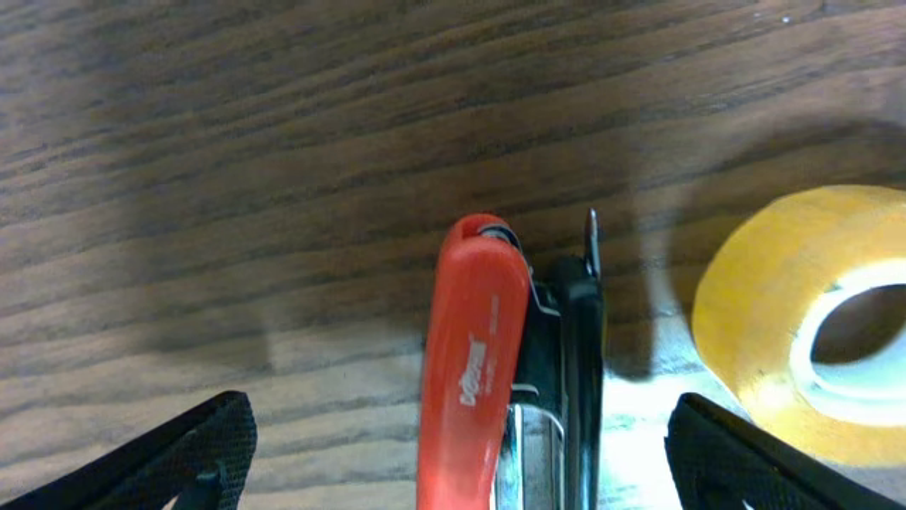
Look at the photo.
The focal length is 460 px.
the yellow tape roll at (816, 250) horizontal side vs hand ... right
